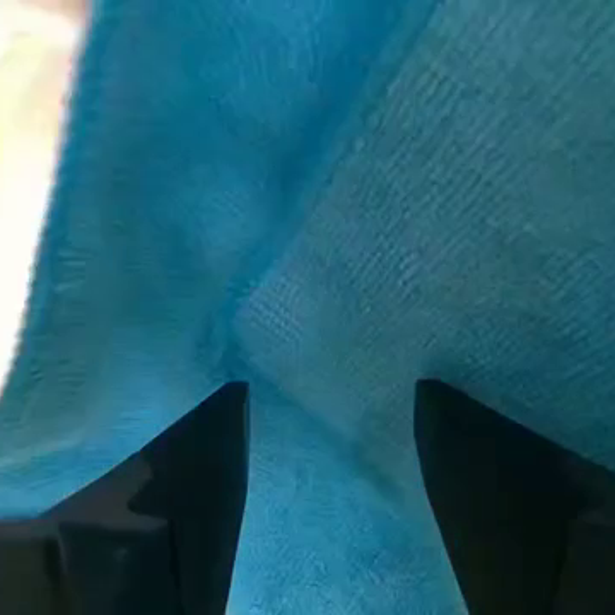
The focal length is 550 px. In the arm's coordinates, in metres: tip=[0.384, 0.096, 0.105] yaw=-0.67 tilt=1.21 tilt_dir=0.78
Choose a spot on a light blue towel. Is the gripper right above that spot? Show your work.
Light blue towel: at (415, 159)
Going straight down, the gripper lands at: (202, 607)
Gap right in the picture ≈ -0.002 m
Gap up in the picture ≈ 0.022 m
Picture right, in the arm's axes = (cos(yaw), sin(yaw)) = (cos(-0.67), sin(-0.67)) = (0.784, -0.621)
Picture up, in the arm's axes = (-sin(yaw), cos(yaw)) = (0.621, 0.784)
Move = gap right × picture right + gap up × picture up = -0.002 × (0.784, -0.621) + 0.022 × (0.621, 0.784) = (0.012, 0.018) m
Target = tip + move = (0.384, 0.096) + (0.012, 0.018) = (0.396, 0.114) m
Distance to move = √(0.012² + 0.018²) = 0.022 m
Lined up (within 0.02 m)? 0.022 ≥ 0.02, so no
